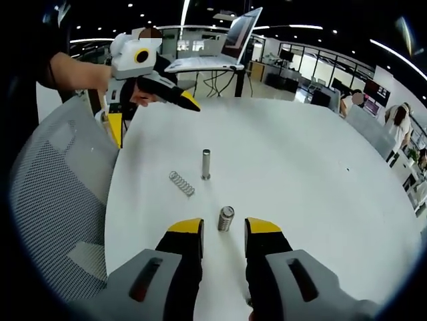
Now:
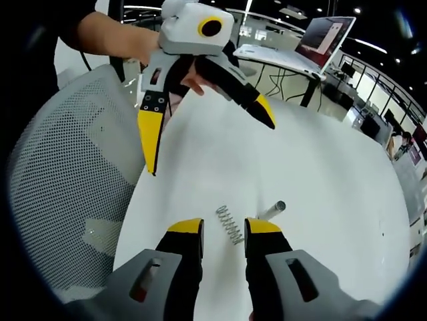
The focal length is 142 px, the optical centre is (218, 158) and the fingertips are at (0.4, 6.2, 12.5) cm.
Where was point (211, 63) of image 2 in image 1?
[147, 80]
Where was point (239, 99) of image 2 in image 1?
[170, 99]
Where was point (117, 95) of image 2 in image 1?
[85, 120]
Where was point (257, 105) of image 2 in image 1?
[183, 98]
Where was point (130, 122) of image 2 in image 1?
[97, 141]
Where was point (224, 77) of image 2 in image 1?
[157, 86]
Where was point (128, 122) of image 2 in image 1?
[96, 142]
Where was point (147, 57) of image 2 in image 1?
[104, 85]
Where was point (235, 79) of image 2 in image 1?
[165, 86]
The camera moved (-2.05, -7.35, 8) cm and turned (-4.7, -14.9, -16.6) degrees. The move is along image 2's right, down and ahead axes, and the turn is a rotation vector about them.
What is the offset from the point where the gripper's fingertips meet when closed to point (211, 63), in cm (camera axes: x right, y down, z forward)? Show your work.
Match in image 1: (147, 80)
Lens distortion: too large to triangulate
Depth ≈ 15.0 cm
Right of the camera ≈ -0.9 cm
Down from the camera ≈ -11.9 cm
Offset = (right, down, depth) − fingertips = (-0.9, -11.9, 15.0) − (0.4, 6.2, 12.5) = (-1.3, -18.1, 2.5) cm
Between the fingers? no
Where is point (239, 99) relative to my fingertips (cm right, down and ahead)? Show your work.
Match in image 1: (170, 99)
Lens distortion: too large to triangulate
Depth ≈ 17.1 cm
Right of the camera ≈ 2.6 cm
Down from the camera ≈ -7.7 cm
Offset = (right, down, depth) − fingertips = (2.6, -7.7, 17.1) − (0.4, 6.2, 12.5) = (2.2, -13.9, 4.6) cm
Between the fingers? no
